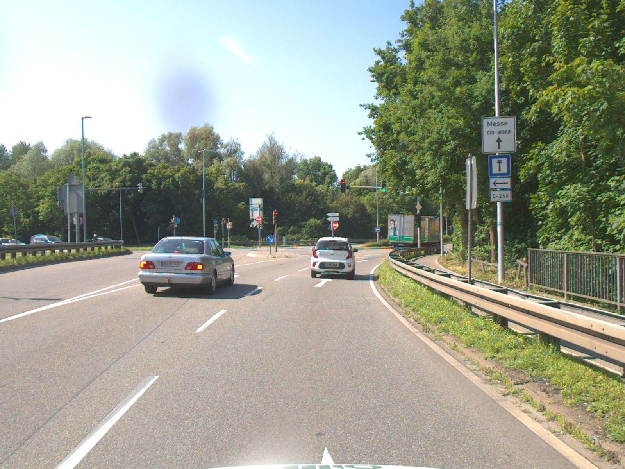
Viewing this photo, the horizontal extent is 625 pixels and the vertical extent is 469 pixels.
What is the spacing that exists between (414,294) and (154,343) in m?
7.76

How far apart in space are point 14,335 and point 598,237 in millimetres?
14609

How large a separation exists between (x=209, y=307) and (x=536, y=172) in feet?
33.8

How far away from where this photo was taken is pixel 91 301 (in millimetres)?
14487

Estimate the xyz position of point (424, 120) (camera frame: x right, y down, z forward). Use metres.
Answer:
(4.30, -4.21, 24.42)

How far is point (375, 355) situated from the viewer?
8.48m

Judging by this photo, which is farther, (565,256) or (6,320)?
(565,256)

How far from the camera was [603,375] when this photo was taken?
6395mm

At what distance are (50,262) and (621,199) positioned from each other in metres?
24.6

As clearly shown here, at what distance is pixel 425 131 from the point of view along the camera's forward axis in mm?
21680

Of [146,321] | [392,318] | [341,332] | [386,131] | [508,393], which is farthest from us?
[386,131]

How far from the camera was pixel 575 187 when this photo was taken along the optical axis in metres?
16.7

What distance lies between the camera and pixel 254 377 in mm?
7003

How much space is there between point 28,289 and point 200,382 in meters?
12.1

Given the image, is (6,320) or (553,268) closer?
(6,320)

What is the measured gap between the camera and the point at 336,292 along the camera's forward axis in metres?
18.3

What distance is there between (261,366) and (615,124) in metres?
9.21

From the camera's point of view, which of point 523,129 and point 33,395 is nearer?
point 33,395

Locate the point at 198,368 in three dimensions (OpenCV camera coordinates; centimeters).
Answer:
(-134, 150, 739)

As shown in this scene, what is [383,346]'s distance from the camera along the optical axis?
920 cm

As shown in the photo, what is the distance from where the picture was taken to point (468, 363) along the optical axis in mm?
8028

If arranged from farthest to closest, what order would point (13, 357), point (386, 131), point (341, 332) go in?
point (386, 131)
point (341, 332)
point (13, 357)

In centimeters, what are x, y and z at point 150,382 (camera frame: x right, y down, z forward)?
(-172, 149, 667)
